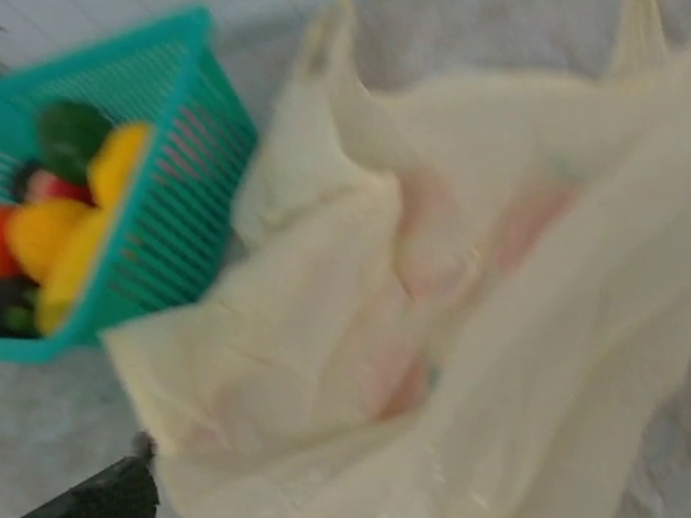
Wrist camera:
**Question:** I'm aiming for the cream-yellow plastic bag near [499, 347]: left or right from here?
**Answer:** right

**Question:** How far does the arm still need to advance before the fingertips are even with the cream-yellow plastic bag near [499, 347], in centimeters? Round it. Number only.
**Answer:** 10

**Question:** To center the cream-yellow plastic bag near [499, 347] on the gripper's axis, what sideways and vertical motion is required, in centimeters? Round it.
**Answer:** right 3, down 4

